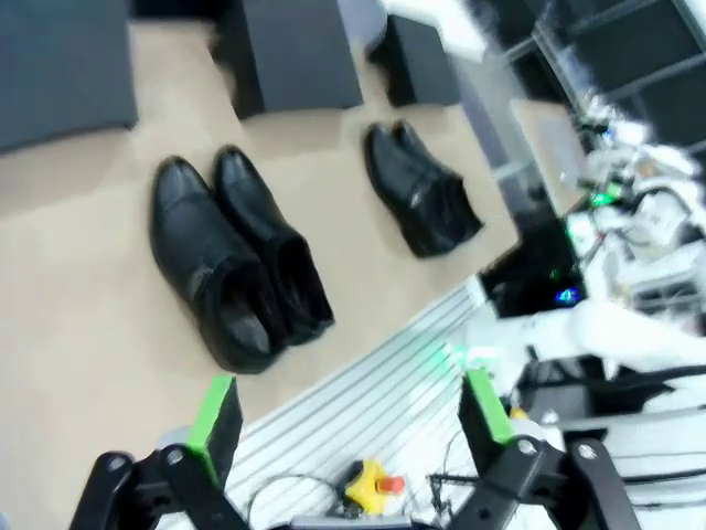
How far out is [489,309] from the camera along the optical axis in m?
1.069

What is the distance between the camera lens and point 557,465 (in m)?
0.091

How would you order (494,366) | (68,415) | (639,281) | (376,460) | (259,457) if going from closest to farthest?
1. (68,415)
2. (259,457)
3. (376,460)
4. (494,366)
5. (639,281)

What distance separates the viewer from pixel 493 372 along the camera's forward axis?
93.7cm

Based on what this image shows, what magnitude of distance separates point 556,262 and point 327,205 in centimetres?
158.9

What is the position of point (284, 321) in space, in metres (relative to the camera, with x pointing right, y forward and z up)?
(-0.074, 0.430, -0.055)

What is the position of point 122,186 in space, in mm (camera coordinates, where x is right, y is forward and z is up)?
(-270, 412, 101)

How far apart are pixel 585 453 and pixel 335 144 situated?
0.639 metres

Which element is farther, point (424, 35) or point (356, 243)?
point (424, 35)

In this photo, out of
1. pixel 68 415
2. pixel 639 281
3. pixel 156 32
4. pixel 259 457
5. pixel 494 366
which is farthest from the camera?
pixel 639 281

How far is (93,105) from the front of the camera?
13.27 inches

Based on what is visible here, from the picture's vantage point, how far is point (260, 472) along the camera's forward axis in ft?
1.889

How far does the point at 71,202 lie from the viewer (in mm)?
367

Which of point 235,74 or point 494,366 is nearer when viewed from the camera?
point 235,74

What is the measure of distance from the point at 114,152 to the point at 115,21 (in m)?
0.164

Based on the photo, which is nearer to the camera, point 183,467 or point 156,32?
point 183,467

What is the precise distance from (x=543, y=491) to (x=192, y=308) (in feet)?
1.267

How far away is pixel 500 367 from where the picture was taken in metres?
0.930

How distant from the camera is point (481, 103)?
11.796 feet

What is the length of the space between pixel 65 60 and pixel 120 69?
0.069 metres

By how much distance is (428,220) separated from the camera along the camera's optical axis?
0.662 m

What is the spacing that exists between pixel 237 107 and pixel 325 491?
65.2cm

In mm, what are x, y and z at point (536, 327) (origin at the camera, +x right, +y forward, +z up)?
(420, 836, -127)
